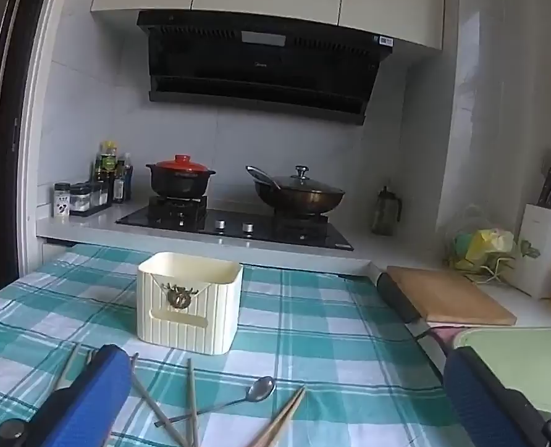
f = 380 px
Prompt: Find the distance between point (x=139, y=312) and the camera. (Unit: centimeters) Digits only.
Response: 58

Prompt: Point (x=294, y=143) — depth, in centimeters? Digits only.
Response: 157

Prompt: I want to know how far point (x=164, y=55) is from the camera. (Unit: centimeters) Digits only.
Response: 131

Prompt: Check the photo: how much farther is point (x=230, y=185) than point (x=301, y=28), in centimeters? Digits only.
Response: 45

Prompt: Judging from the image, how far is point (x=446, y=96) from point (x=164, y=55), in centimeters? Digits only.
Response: 103

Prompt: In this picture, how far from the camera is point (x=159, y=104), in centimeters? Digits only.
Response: 152

